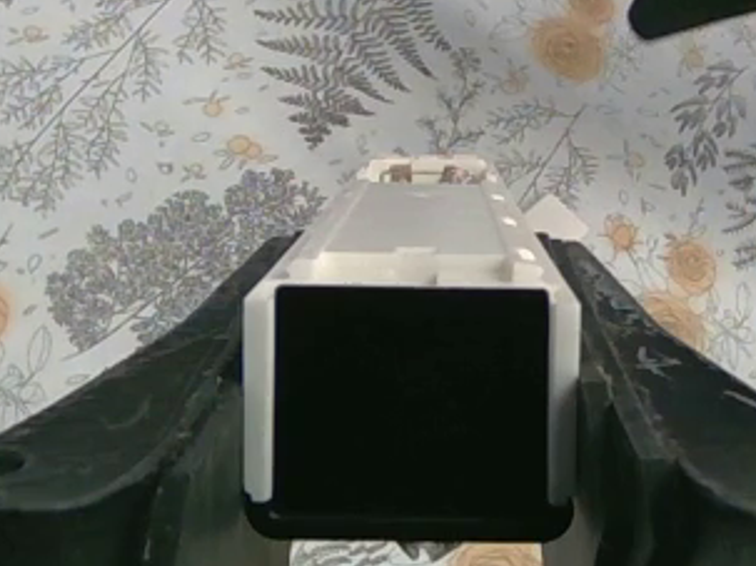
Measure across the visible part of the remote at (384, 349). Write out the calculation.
True size ≈ 3.0 cm
Endpoints: (243, 349), (580, 349)
Size in the image = 580 − 243 = 337 px
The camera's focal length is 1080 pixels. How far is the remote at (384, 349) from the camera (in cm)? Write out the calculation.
Distance = focal length × true size ÷ size in the image = 1080 × 3.0 ÷ 337 = 9.6 cm
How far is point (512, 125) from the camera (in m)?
0.565
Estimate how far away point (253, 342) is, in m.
0.095
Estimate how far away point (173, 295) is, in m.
0.467
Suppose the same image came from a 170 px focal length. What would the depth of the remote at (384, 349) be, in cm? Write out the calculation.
Distance = focal length × true size ÷ size in the image = 170 × 3.0 ÷ 337 = 1.5 cm
